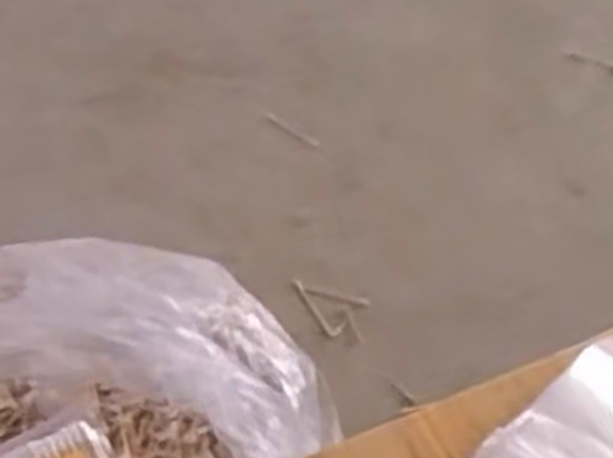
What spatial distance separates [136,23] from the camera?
1.42 m

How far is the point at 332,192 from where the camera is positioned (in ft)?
3.95

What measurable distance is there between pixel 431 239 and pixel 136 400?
1.331ft

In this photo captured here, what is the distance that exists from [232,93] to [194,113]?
5.6cm

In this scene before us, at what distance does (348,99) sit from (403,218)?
0.26 metres

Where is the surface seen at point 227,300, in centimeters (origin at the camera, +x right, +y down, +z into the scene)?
(-6.7, 6.1, 100.1)

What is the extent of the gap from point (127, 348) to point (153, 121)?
0.46 m

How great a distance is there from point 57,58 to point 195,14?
172mm

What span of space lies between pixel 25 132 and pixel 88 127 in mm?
69

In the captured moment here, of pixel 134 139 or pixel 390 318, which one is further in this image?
pixel 134 139

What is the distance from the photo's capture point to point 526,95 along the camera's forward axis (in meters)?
1.38

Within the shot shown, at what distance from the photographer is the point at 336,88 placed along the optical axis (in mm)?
1413

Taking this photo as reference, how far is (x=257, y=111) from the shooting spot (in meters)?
1.31

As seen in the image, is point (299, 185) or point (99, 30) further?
point (99, 30)

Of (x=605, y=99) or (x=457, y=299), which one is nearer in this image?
(x=457, y=299)

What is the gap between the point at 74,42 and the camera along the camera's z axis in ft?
4.58

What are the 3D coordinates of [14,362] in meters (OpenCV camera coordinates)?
(-0.225, 0.103, 0.905)

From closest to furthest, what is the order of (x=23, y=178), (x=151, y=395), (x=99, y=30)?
(x=151, y=395)
(x=23, y=178)
(x=99, y=30)

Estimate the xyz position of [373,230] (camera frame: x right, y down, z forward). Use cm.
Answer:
(6.7, 0.2, 119.2)

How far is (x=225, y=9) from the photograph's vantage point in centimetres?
141.1

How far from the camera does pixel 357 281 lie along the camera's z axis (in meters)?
1.17

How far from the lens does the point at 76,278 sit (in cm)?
99.5

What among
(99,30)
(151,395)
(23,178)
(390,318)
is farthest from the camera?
(99,30)
